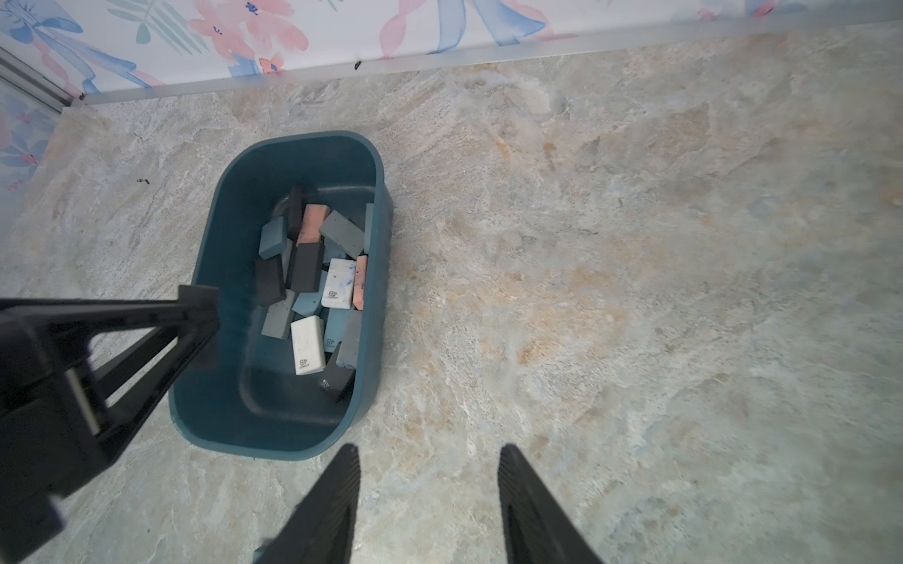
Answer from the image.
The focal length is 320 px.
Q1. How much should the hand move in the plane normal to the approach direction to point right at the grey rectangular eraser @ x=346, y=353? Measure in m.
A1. The gripper should go 0.069m to the left and 0.072m down.

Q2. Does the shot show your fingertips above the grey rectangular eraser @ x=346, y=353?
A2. No.

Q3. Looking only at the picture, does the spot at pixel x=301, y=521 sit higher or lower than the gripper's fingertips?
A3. In the picture, the spot at pixel x=301, y=521 appears lower than the gripper's fingertips.

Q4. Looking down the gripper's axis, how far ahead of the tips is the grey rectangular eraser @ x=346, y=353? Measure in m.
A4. 0.139m or so.

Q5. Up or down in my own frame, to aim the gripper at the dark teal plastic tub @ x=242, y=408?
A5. In the gripper's frame, the vertical direction toward the dark teal plastic tub @ x=242, y=408 is down.

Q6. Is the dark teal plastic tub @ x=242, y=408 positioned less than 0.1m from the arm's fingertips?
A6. no

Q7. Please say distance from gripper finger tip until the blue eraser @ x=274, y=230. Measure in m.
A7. The blue eraser @ x=274, y=230 is 0.289m away.

